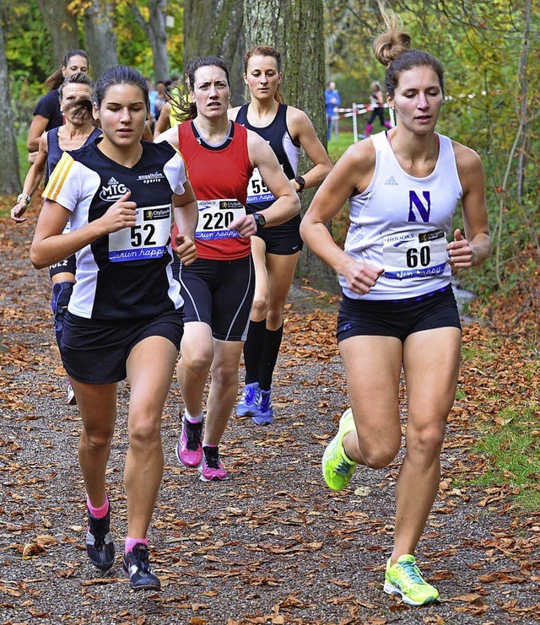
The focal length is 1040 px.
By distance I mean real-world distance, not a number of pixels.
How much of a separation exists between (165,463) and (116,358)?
241 cm

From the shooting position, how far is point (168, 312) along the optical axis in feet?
15.3

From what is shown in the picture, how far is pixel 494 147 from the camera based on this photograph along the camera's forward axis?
628 inches

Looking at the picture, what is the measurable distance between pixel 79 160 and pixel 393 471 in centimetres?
315

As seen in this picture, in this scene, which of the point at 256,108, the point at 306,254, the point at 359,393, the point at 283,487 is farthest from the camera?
the point at 306,254

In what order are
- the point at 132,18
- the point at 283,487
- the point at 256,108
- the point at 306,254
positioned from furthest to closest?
the point at 132,18 > the point at 306,254 > the point at 256,108 > the point at 283,487

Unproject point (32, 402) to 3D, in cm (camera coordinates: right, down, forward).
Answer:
(-199, 76, 869)

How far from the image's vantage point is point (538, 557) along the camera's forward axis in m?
4.94

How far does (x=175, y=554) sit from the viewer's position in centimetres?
519

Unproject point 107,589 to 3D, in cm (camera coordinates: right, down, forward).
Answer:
(-74, 126, 470)

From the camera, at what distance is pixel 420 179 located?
4480mm

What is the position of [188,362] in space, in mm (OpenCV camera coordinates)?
(-473, 289, 6020)

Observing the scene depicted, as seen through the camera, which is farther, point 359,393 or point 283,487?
point 283,487

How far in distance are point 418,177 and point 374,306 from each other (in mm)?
595

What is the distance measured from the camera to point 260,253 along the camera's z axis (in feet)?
24.7

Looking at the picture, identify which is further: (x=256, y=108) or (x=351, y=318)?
(x=256, y=108)

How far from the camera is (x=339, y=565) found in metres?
4.99

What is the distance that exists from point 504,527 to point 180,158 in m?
2.59

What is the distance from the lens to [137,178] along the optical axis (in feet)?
15.0

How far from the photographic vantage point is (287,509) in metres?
5.91

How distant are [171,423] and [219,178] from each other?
2602mm

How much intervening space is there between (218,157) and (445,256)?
2075 mm

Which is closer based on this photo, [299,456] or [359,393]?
[359,393]
